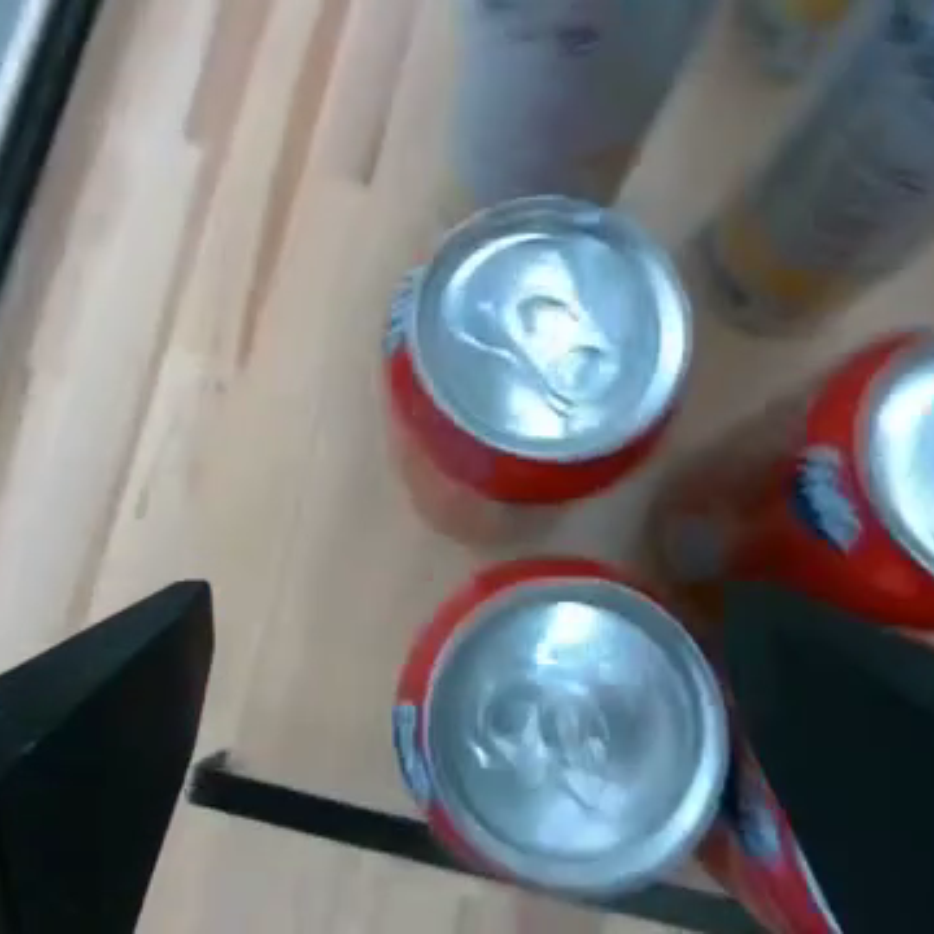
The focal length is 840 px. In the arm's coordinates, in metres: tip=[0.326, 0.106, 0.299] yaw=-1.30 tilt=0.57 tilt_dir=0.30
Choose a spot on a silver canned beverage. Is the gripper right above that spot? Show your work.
Silver canned beverage: pixel (574, 63)
Going straight down, the gripper lands at: (459, 632)
Gap right in the image ≈ 0.026 m
Gap up in the image ≈ 0.115 m
Image right, in the arm's axes = (cos(yaw), sin(yaw)) = (cos(-1.30), sin(-1.30)) = (0.267, -0.964)
Image up, in the arm's axes = (-sin(yaw), cos(yaw)) = (0.964, 0.267)
Move = gap right · image right + gap up · image up = 0.026 · (0.267, -0.964) + 0.115 · (0.964, 0.267) = (0.118, 0.006) m
New position = tip + move = (0.326, 0.106) + (0.118, 0.006) = (0.444, 0.112) m
Length of the move = √(0.118² + 0.006²) = 0.118 m
Lined up (within 0.02 m)? 0.118 ≥ 0.02, so no
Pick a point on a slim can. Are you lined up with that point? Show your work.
Slim can: pixel (538, 325)
Going straight down, the gripper lands at: (459, 632)
Gap right in the image ≈ 0.017 m
Gap up in the image ≈ 0.060 m
Image right, in the arm's axes = (cos(yaw), sin(yaw)) = (cos(-1.30), sin(-1.30)) = (0.267, -0.964)
Image up, in the arm's axes = (-sin(yaw), cos(yaw)) = (0.964, 0.267)
Move = gap right · image right + gap up · image up = 0.017 · (0.267, -0.964) + 0.060 · (0.964, 0.267) = (0.062, 0.000) m
New position = tip + move = (0.326, 0.106) + (0.062, 0.000) = (0.388, 0.106) m
Length of the move = √(0.062² + 0.000²) = 0.062 m
Lined up (within 0.02 m)? 0.062 ≥ 0.02, so no
